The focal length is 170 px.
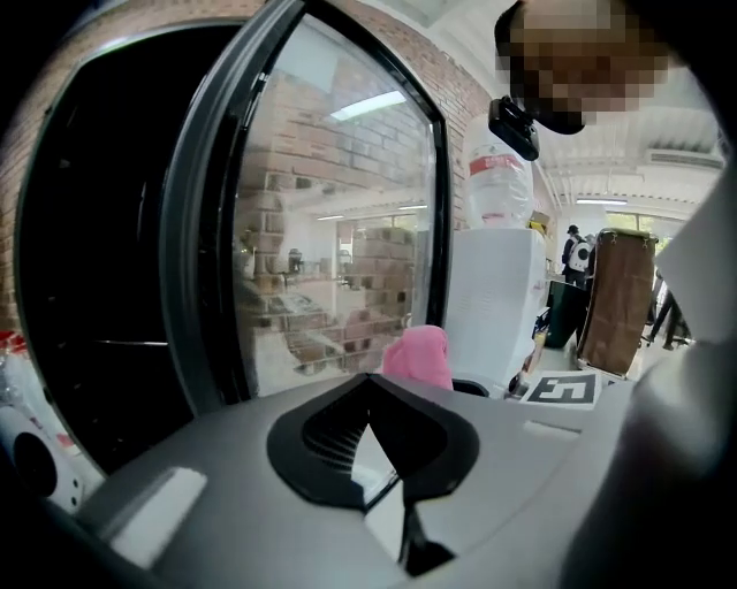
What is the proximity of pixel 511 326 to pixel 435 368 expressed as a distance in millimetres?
445

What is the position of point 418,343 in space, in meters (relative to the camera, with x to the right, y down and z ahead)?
(0.056, 0.059, 0.185)

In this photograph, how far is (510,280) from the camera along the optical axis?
430mm

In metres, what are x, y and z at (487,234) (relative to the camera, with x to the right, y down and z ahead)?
(0.381, -0.181, 0.476)

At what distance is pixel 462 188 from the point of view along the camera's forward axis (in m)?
0.793

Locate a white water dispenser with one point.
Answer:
(489, 292)

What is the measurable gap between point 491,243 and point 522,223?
0.429ft

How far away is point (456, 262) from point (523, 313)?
277 mm

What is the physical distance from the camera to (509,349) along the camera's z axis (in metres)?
0.438

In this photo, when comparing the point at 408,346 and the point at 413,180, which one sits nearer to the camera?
the point at 408,346

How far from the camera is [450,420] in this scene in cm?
5.1

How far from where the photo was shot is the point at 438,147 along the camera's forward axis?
0.886ft

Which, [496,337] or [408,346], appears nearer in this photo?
[408,346]

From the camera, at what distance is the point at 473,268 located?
0.530 meters

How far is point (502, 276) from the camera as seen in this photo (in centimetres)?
44.9

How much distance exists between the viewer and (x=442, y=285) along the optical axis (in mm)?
311

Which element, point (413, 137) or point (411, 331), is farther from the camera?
point (413, 137)

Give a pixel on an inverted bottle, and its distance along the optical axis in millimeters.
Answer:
[496,191], 446 millimeters

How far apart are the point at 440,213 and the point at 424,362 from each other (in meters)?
0.260
